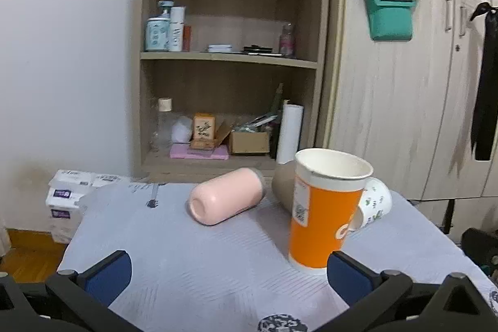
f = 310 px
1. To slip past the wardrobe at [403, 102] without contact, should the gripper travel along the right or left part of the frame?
left
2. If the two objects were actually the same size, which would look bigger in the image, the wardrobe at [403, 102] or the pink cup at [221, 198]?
the pink cup
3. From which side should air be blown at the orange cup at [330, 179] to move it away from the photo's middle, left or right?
left
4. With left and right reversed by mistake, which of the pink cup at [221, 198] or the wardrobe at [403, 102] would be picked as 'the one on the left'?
the wardrobe
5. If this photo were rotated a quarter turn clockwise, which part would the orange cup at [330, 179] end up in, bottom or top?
bottom
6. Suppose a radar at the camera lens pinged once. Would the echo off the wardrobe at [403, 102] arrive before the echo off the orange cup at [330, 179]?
no
